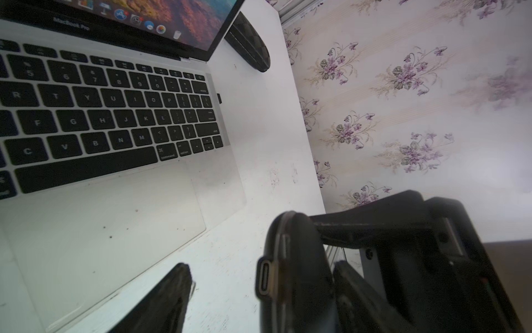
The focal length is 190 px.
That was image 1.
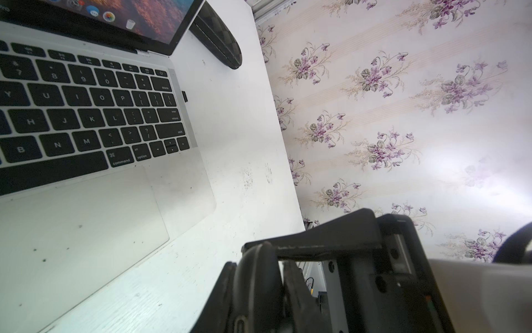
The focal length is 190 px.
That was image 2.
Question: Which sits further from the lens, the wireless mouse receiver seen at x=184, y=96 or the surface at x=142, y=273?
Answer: The wireless mouse receiver seen at x=184, y=96

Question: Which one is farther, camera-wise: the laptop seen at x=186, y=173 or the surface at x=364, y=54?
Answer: The surface at x=364, y=54

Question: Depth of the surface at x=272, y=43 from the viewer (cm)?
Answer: 66.4 cm

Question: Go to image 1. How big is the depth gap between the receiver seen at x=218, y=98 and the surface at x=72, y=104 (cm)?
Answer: 14.2 cm

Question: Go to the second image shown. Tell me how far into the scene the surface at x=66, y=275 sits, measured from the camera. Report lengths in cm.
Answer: 14.4 cm

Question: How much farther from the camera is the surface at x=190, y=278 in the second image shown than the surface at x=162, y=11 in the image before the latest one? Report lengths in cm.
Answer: 5.0 cm

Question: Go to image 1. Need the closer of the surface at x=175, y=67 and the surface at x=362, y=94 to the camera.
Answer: The surface at x=175, y=67

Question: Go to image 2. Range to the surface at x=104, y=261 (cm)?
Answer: 16.6 cm

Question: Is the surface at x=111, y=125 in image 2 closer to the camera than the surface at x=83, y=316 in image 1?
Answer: No

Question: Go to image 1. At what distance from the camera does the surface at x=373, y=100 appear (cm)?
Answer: 59.6 cm

